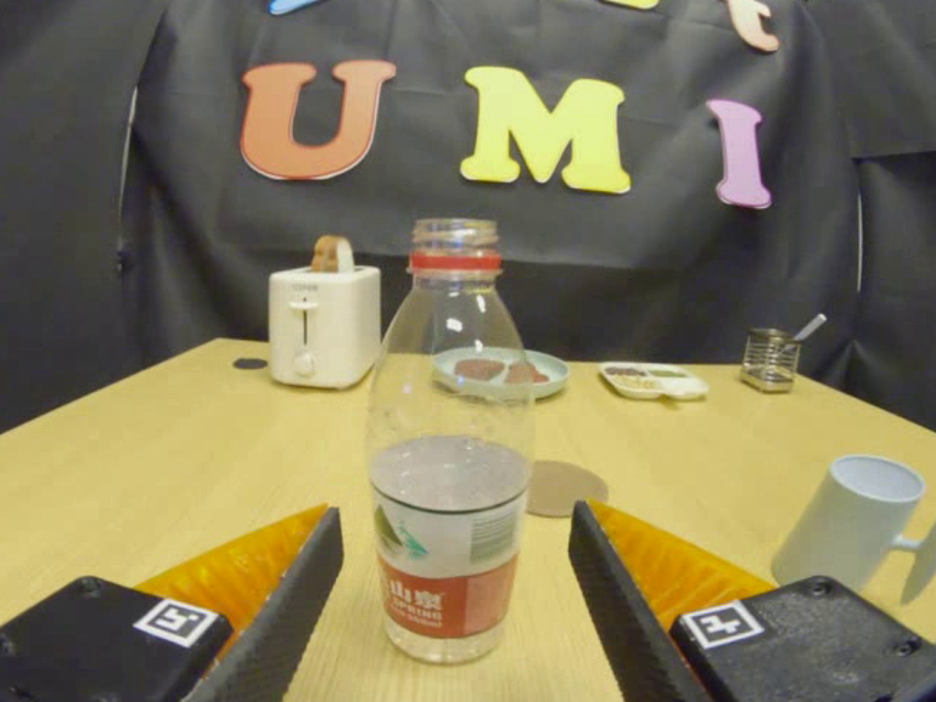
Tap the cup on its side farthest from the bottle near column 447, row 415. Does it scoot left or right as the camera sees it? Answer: left
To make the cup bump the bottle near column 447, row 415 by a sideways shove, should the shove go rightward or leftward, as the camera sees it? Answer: leftward
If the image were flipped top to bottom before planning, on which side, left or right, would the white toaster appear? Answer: left
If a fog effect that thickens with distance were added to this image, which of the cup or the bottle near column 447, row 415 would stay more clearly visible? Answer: the bottle
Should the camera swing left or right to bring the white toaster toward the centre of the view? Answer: left
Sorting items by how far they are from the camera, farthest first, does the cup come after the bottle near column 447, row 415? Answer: no
